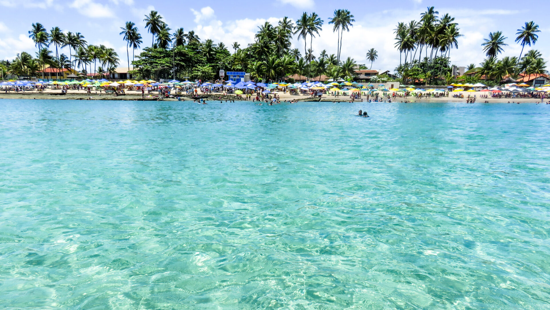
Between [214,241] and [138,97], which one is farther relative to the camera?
[138,97]

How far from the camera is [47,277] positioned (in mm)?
4727

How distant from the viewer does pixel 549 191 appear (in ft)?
28.2

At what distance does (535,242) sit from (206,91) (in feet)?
183

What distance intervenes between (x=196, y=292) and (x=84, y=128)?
65.3 ft

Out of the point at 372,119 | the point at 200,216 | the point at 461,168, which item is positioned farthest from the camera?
the point at 372,119

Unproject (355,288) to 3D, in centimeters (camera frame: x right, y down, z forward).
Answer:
(117, 194, 456)

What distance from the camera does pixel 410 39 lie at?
7412 centimetres

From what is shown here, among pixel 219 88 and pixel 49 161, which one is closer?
pixel 49 161

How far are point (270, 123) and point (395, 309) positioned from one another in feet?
69.4

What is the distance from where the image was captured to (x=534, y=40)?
224ft

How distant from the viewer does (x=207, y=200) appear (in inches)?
312

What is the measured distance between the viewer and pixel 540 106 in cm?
4466

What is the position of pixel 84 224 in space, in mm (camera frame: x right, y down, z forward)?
(-3921, 1435, 6445)

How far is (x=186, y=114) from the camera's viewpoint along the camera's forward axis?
31203 millimetres

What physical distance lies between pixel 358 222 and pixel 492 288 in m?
2.61

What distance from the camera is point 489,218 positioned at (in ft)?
22.5

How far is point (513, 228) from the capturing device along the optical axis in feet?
20.9

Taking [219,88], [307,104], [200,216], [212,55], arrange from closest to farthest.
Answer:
[200,216]
[307,104]
[219,88]
[212,55]

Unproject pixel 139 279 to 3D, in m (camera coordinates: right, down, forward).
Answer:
(-2.03, 1.86, 4.69)

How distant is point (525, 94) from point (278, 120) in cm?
5276

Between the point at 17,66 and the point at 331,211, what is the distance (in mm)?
95897

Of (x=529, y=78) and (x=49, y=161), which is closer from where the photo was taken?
(x=49, y=161)
